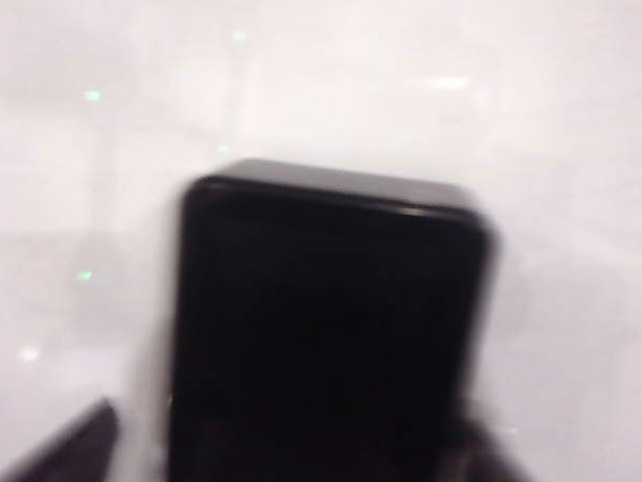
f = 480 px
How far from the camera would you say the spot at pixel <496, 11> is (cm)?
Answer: Somewhere near 10.3 cm.
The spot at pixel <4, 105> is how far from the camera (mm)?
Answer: 116 mm, roughly.
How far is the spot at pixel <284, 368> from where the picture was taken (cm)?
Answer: I'd say 10.8 cm.
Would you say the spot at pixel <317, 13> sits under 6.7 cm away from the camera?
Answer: no
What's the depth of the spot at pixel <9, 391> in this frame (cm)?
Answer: That's 13.3 cm.
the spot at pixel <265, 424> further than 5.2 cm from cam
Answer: yes
